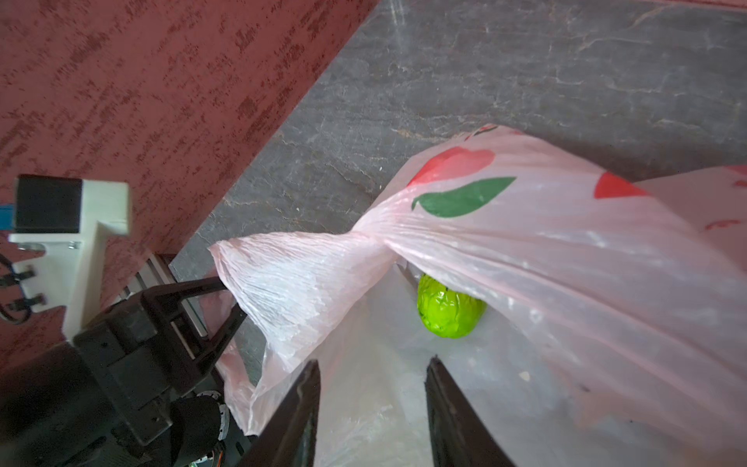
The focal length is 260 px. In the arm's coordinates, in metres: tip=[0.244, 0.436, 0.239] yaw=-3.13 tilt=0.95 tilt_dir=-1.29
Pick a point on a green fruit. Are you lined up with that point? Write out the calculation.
Green fruit: at (449, 310)
Where the gripper would land if lowered vertically: (437, 362)
Error right in the image ≈ 0.023 m
Error up in the image ≈ 0.044 m
Image right, in the arm's axes = (cos(yaw), sin(yaw)) = (cos(-3.13), sin(-3.13)) = (-1.000, -0.012)
Image up, in the arm's axes = (-sin(yaw), cos(yaw)) = (0.012, -1.000)
Move = error right * image right + error up * image up = 0.023 * (-1.000, -0.012) + 0.044 * (0.012, -1.000) = (-0.022, -0.044) m
New position = tip + move = (0.244, 0.436) + (-0.022, -0.044) = (0.222, 0.392) m
Length of the move = sqrt((-0.022)^2 + (-0.044)^2) = 0.049 m
Lined up (within 0.02 m)? 0.049 >= 0.02, so no
